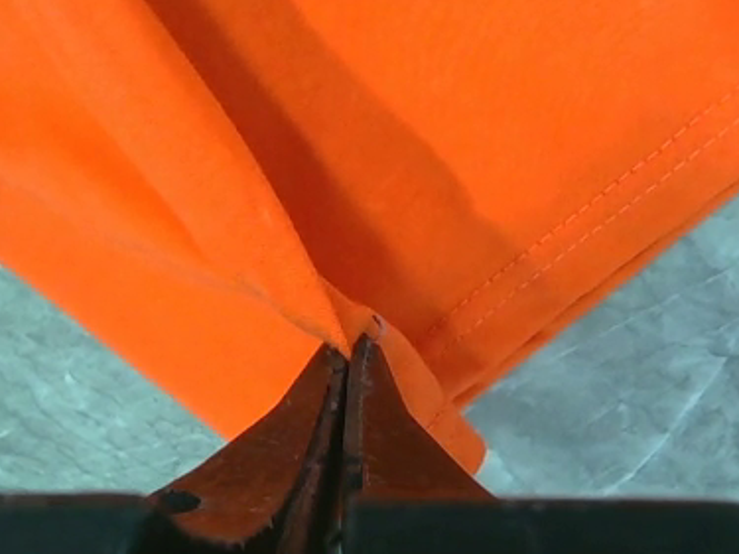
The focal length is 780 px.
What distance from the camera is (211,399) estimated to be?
8.14 inches

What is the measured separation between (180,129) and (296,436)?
0.086 m

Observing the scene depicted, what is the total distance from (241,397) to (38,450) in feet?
0.214

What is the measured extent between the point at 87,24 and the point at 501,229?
0.101m

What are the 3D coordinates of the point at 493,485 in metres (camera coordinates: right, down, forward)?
(0.035, 0.059, 0.218)

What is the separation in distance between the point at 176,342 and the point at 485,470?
0.299ft

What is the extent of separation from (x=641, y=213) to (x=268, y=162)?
87 millimetres

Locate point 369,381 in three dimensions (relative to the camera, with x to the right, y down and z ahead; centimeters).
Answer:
(0.0, 1.6, 12.0)

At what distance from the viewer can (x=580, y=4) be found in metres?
0.162

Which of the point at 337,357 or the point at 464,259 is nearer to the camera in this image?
the point at 337,357

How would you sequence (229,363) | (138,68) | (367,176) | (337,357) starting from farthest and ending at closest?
(229,363) → (367,176) → (138,68) → (337,357)

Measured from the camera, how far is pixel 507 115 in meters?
0.172

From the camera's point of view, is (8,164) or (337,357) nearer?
(337,357)

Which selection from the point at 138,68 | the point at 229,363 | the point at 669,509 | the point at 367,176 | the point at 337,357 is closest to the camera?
the point at 669,509

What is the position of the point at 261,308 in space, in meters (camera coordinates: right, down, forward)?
(-0.027, 0.008, 0.191)

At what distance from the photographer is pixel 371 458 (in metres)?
0.089

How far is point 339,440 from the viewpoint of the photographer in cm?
9.9

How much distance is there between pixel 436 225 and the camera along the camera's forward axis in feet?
0.602

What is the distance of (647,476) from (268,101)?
0.143m

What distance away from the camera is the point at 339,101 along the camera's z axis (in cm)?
17.3

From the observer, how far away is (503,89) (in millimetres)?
170

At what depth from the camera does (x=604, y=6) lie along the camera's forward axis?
0.162 meters

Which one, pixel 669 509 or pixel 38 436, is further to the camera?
pixel 38 436
